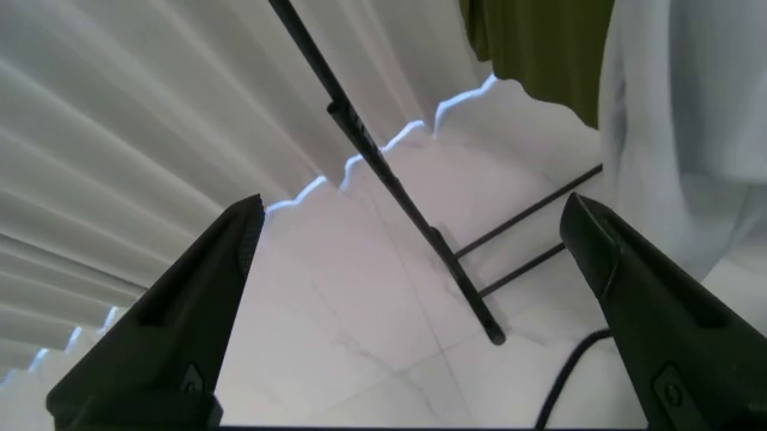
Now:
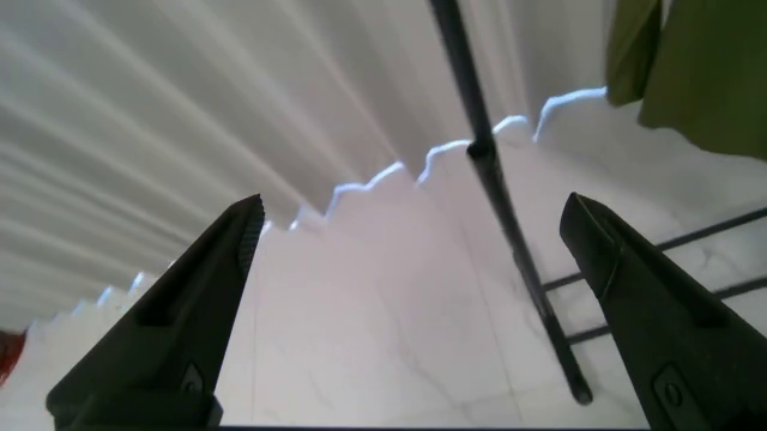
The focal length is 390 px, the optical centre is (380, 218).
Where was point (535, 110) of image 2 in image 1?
[429, 113]
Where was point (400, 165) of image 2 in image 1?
[323, 178]
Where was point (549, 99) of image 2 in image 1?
[440, 104]
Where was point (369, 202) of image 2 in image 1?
[300, 216]
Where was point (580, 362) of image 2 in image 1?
[491, 310]
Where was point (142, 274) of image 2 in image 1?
[79, 328]
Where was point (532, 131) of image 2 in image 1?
[430, 131]
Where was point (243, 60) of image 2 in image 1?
[161, 94]
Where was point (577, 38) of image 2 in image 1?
[448, 50]
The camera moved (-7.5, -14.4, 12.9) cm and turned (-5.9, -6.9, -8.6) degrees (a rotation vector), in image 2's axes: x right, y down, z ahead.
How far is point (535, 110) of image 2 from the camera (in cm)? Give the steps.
Same point in image 1: (429, 113)
Lens distortion: small
With the camera's turn undone = (429, 113) rotated by (5.9, 6.9, 8.6) degrees = (499, 78)
Shift in x = 499 − 535 = -36 px
Pixels from centre = 499 − 380 = 119 px
Depth = (focal length × move right − pixels from centre × move ahead) ÷ shift = (390 × (-7.5) − 119 × 12.9) ÷ (-36) = (-2925 − 1535.1) ÷ (-36) = -4460.1 ÷ (-36) = 123.9 cm
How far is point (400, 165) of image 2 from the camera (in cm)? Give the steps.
Same point in image 1: (323, 178)
Lens distortion: small
With the camera's turn undone = (323, 178) rotated by (5.9, 6.9, 8.6) degrees = (379, 133)
Shift in y = 133 − 165 = -32 px
Pixels from centre = 133 − 218 = -85 px
Depth = (focal length × move down − pixels from centre × move ahead) ÷ shift = (390 × (-14.4) − (-85) × 12.9) ÷ (-32) = (-5616 − (-1096.5)) ÷ (-32) = -4519.5 ÷ (-32) = 141.2 cm
